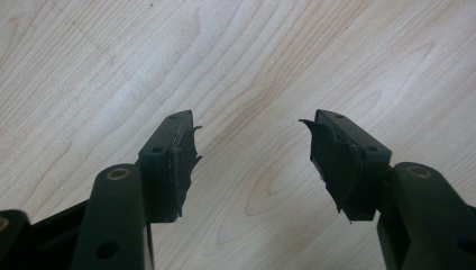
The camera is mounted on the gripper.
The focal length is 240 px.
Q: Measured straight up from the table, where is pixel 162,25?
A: Its height is 0 millimetres.
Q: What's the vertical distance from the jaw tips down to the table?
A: The drop is 65 millimetres.
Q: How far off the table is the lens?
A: It's 173 millimetres up.
